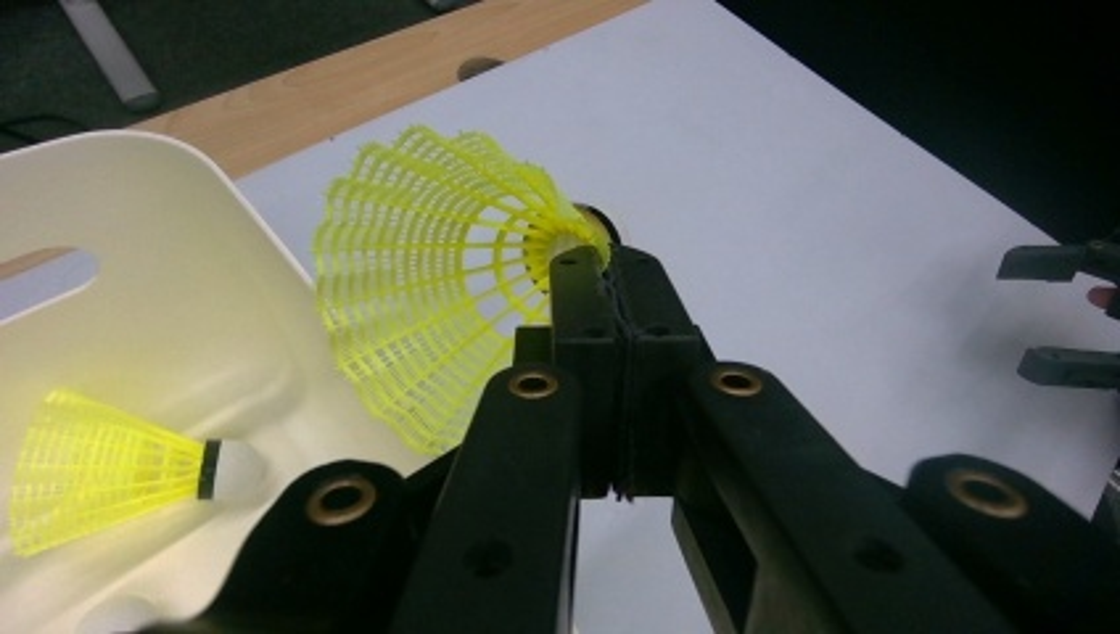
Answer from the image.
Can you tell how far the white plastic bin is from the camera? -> 25 cm
